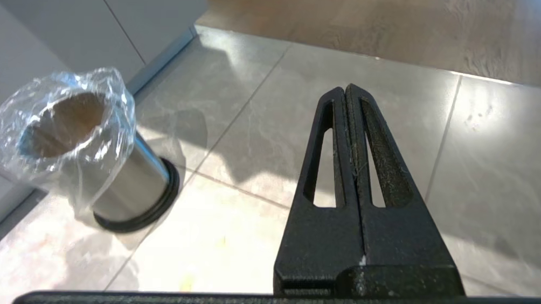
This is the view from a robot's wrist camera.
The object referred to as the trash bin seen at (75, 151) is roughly 39.6 cm long.
